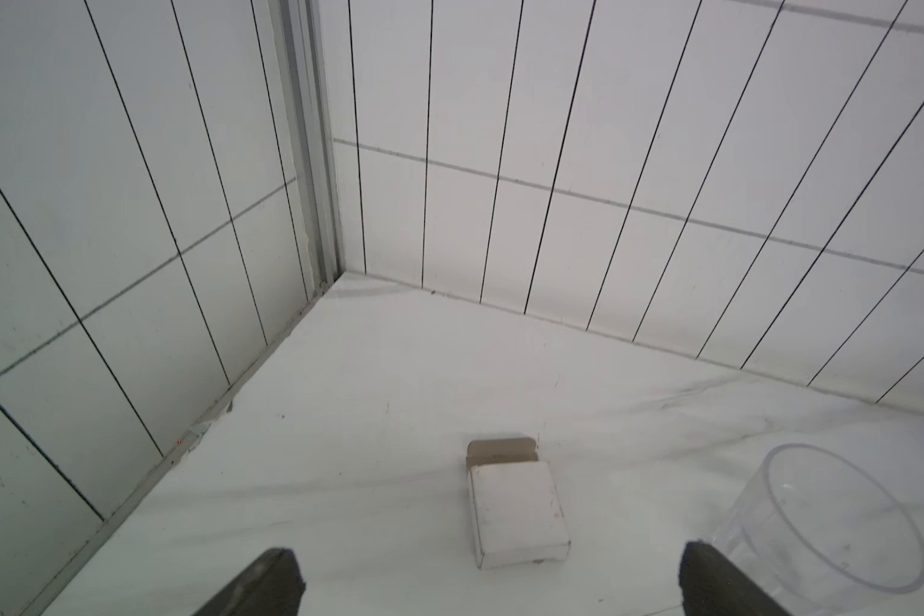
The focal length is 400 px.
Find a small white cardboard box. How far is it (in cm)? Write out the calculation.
Position in the image: (519, 521)
Opposite edges: (473, 517), (560, 507)
Span in the image = sqrt((560 - 473)^2 + (517 - 507)^2) = 88 px
True span ≈ 6.1 cm
Distance = focal length * true span / span in the image = 400 * 6.1 / 88 = 27.7 cm
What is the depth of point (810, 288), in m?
0.407
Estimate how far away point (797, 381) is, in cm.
46.1
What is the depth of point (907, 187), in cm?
34.6
